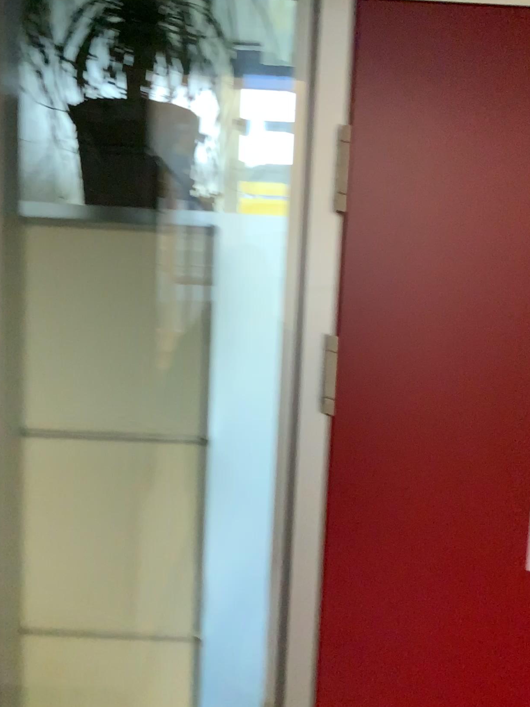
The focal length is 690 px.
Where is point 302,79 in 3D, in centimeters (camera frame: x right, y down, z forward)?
(6, -40, 101)

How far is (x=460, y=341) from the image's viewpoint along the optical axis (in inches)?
40.5

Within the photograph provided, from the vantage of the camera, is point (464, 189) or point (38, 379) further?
point (38, 379)

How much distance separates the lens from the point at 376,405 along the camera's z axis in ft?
3.42

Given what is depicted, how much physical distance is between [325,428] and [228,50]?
75 cm

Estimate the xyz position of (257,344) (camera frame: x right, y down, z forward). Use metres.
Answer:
(-0.01, -0.02, 1.12)

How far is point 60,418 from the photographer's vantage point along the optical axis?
1.16m

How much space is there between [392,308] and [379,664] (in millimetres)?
563

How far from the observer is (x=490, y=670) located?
3.53 feet

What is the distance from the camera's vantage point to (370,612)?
3.53 feet

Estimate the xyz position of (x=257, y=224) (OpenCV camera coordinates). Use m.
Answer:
(-0.01, -0.20, 1.09)

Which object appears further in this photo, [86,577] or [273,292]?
[86,577]

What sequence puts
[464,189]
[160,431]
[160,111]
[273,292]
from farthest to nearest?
[160,111]
[160,431]
[273,292]
[464,189]

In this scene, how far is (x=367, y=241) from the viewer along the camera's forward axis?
1016 mm

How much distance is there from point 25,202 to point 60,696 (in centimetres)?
86

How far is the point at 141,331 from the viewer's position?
45.3 inches

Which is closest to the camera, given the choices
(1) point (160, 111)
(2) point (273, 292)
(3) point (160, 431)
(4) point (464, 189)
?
(4) point (464, 189)

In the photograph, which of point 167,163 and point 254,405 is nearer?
point 254,405

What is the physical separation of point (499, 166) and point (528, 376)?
0.32 metres

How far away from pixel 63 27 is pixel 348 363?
828 mm

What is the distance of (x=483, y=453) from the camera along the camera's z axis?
3.43 ft

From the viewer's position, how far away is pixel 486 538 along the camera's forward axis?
106cm

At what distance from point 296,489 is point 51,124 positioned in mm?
805
